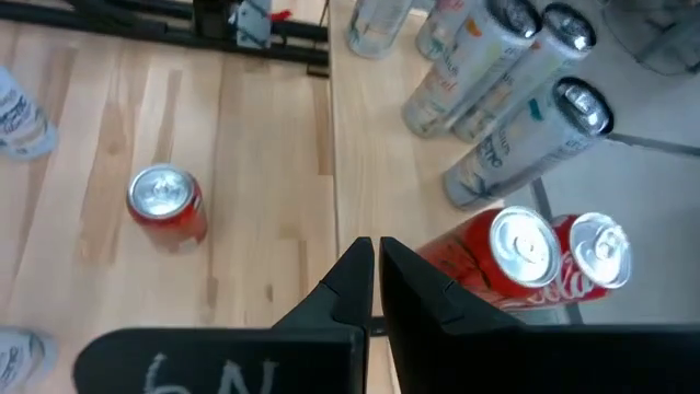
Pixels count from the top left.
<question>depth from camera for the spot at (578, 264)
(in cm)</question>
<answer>It's roughly 24.2 centimeters from the lens.</answer>
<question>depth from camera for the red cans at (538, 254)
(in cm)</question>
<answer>It's roughly 23.5 centimeters from the lens.</answer>
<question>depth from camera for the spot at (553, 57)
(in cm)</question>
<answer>It's roughly 29.5 centimeters from the lens.</answer>
